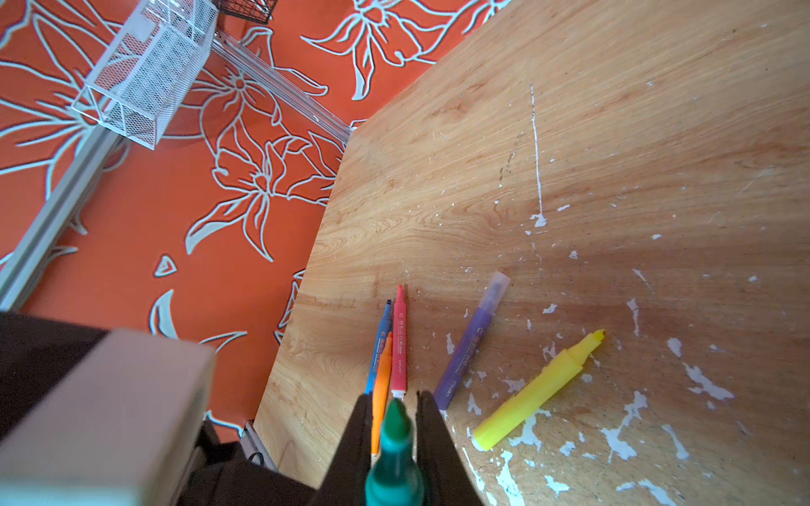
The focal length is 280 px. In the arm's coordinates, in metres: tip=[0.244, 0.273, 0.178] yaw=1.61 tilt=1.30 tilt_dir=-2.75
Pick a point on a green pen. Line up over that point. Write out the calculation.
Green pen: at (395, 460)
Spot straight below the gripper: (392, 406)
Error right in the image: about 0.020 m
Error up in the image: about -0.015 m
Image right, in the arm's axes = (cos(yaw), sin(yaw)) = (cos(1.61), sin(1.61)) = (-0.039, 0.999)
Image up, in the arm's axes = (-sin(yaw), cos(yaw)) = (-0.999, -0.039)
Move = error right * image right + error up * image up = 0.020 * (-0.039, 0.999) + (-0.015) * (-0.999, -0.039) = (0.014, 0.021) m
Goal = tip + move = (0.244, 0.273) + (0.014, 0.021) = (0.258, 0.294) m
Length of the move = sqrt(0.014^2 + 0.021^2) = 0.025 m
Lined up already (within 0.02 m)? 0.025 >= 0.02, so no
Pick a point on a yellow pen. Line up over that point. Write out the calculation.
Yellow pen: at (539, 385)
Spot straight below the gripper: (392, 406)
Error right in the image: about -0.018 m, ignoring height (the point only appears right of the landing spot because of the viewpoint)
Error up in the image: about 0.031 m
Image right, in the arm's axes = (cos(yaw), sin(yaw)) = (cos(1.61), sin(1.61)) = (-0.039, 0.999)
Image up, in the arm's axes = (-sin(yaw), cos(yaw)) = (-0.999, -0.039)
Move = error right * image right + error up * image up = -0.018 * (-0.039, 0.999) + 0.031 * (-0.999, -0.039) = (-0.030, -0.019) m
Goal = tip + move = (0.244, 0.273) + (-0.030, -0.019) = (0.214, 0.254) m
Length of the move = sqrt((-0.030)^2 + (-0.019)^2) = 0.036 m
Lined up already (within 0.02 m)? 0.036 >= 0.02, so no
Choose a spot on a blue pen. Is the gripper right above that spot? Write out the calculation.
Blue pen: at (381, 342)
Spot straight below the gripper: (392, 406)
Error right in the image: about -0.196 m
Error up in the image: about 0.109 m
Image right, in the arm's axes = (cos(yaw), sin(yaw)) = (cos(1.61), sin(1.61)) = (-0.039, 0.999)
Image up, in the arm's axes = (-sin(yaw), cos(yaw)) = (-0.999, -0.039)
Move = error right * image right + error up * image up = -0.196 * (-0.039, 0.999) + 0.109 * (-0.999, -0.039) = (-0.101, -0.200) m
Goal = tip + move = (0.244, 0.273) + (-0.101, -0.200) = (0.143, 0.073) m
Length of the move = sqrt((-0.101)^2 + (-0.200)^2) = 0.224 m
Lined up (within 0.02 m)? 0.224 >= 0.02, so no
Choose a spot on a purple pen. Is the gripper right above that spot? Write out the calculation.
Purple pen: at (465, 354)
Spot straight below the gripper: (392, 406)
Error right in the image: about -0.077 m, ignoring height (the point only appears right of the landing spot because of the viewpoint)
Error up in the image: about 0.066 m
Image right, in the arm's axes = (cos(yaw), sin(yaw)) = (cos(1.61), sin(1.61)) = (-0.039, 0.999)
Image up, in the arm's axes = (-sin(yaw), cos(yaw)) = (-0.999, -0.039)
Move = error right * image right + error up * image up = -0.077 * (-0.039, 0.999) + 0.066 * (-0.999, -0.039) = (-0.063, -0.079) m
Goal = tip + move = (0.244, 0.273) + (-0.063, -0.079) = (0.181, 0.194) m
Length of the move = sqrt((-0.063)^2 + (-0.079)^2) = 0.101 m
Lined up (within 0.02 m)? 0.101 >= 0.02, so no
